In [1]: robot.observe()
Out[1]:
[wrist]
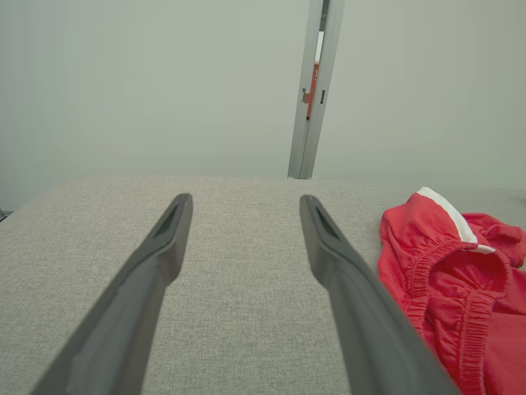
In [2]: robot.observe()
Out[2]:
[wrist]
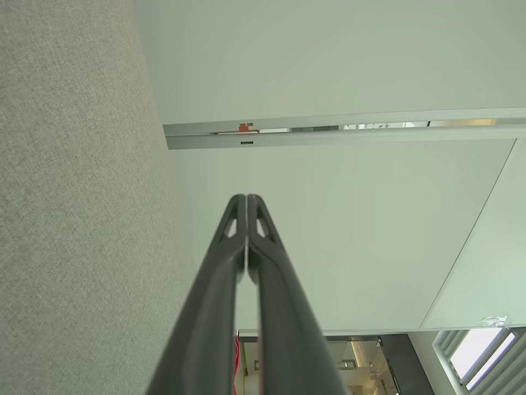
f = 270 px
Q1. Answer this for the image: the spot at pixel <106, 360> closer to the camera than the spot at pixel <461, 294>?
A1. Yes.

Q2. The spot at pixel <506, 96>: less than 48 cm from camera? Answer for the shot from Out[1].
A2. No.

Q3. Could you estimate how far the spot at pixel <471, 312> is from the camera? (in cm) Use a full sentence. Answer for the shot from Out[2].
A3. Looking through the camera, the spot at pixel <471, 312> is about 125.8 cm away.

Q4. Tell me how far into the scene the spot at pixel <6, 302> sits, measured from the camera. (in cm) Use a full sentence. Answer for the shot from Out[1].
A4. The z-distance from the camera to the spot at pixel <6, 302> is 22.5 cm.

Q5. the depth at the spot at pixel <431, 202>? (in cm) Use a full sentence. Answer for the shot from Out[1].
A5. The distance from the camera to the spot at pixel <431, 202> is 34.8 cm.

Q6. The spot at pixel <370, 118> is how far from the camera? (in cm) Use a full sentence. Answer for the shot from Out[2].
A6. The scene depth at the spot at pixel <370, 118> is 72.2 cm.

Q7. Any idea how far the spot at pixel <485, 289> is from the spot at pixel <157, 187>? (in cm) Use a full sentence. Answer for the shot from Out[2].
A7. Between the spot at pixel <485, 289> and the spot at pixel <157, 187>, the distance is 135.1 cm.

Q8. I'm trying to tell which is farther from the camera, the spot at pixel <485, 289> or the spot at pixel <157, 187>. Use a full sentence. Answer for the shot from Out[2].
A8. As for the spot at pixel <485, 289> and the spot at pixel <157, 187>, the farther away is the spot at pixel <485, 289>.

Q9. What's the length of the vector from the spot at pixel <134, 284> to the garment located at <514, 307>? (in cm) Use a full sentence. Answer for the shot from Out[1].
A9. The garment located at <514, 307> lies at a distance from the spot at pixel <134, 284> of about 34.5 cm.

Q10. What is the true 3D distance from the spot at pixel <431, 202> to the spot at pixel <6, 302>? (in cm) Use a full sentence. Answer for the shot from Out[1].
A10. The real-world distance between the spot at pixel <431, 202> and the spot at pixel <6, 302> is approximately 47.5 cm.

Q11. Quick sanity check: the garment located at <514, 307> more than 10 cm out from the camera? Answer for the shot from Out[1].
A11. Yes.

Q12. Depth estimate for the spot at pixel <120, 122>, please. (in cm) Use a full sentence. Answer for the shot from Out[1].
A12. The spot at pixel <120, 122> has a depth from the camera of 72.1 cm.

